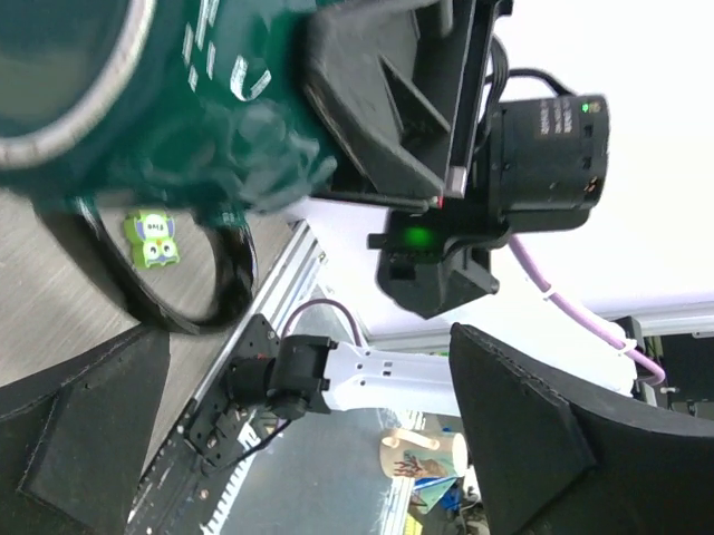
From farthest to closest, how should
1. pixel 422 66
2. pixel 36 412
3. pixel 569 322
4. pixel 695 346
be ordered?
pixel 695 346 > pixel 569 322 > pixel 422 66 > pixel 36 412

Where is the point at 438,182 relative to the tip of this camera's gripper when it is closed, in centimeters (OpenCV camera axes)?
(4.1, -4.6, 0.8)

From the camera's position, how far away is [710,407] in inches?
30.57

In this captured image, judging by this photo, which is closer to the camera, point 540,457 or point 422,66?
point 540,457

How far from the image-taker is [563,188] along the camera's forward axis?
242 millimetres

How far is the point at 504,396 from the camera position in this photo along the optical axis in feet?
0.351

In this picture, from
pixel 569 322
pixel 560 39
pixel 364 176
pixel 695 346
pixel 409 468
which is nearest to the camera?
pixel 364 176

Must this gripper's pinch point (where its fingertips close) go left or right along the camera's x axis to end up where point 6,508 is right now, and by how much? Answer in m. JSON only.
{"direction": "left", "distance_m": 0.037}

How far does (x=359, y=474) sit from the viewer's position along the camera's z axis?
32.82 inches

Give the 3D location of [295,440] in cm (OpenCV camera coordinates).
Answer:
(-9.0, 25.1, 68.9)

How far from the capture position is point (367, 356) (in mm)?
514

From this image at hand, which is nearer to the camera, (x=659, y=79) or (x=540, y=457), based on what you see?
(x=540, y=457)

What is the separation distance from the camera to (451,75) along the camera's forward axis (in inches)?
6.62

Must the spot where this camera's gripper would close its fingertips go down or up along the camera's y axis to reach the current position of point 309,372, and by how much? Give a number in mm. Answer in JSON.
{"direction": "down", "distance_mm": 95}

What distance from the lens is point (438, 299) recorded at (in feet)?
0.995

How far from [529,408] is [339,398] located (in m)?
0.428

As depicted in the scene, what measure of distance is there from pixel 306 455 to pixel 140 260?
0.390 metres

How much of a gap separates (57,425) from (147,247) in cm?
45.0

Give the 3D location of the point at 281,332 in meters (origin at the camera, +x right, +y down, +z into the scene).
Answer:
(-0.113, 0.097, 0.708)

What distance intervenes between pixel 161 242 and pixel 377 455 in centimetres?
60.1

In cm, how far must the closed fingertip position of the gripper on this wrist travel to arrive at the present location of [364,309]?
76.3

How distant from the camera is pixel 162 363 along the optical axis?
0.457 ft

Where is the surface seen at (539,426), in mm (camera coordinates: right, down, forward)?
(33, 29, 92)

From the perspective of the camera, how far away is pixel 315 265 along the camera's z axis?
82.1cm

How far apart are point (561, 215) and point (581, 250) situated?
49.0cm

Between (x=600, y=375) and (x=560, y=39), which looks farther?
(x=560, y=39)

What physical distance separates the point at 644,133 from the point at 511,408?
0.607 m
